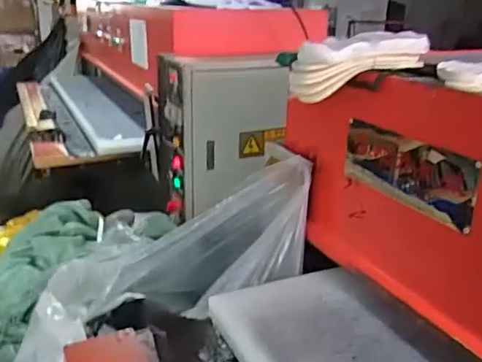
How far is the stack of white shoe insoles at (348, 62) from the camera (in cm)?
82.0
